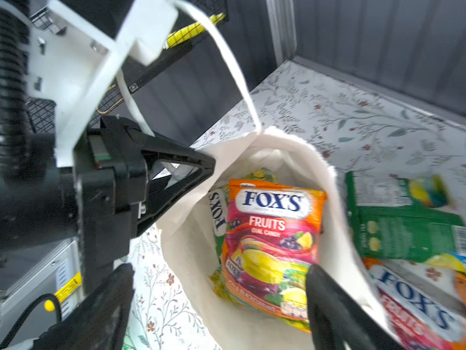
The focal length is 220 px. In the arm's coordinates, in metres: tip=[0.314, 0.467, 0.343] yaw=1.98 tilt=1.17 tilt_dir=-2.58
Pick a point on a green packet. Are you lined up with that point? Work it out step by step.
Green packet: at (402, 223)
Going straight down, the gripper lands at: (277, 312)
Gap right in the picture ~ 0.190 m
Gap up in the picture ~ 0.101 m
Picture right, in the arm's axes = (cos(yaw), sin(yaw)) = (cos(1.98), sin(1.98)) = (-0.398, 0.917)
Picture up, in the arm's axes = (-sin(yaw), cos(yaw)) = (-0.917, -0.398)
Move = gap right * picture right + gap up * picture up = 0.190 * (-0.398, 0.917) + 0.101 * (-0.917, -0.398) = (-0.168, 0.134) m
New position = tip + move = (0.314, 0.467) + (-0.168, 0.134) = (0.146, 0.601) m
Distance to move = sqrt((-0.168)**2 + 0.134**2) = 0.215 m
Lined up (within 0.02 m)? 0.215 >= 0.02, so no
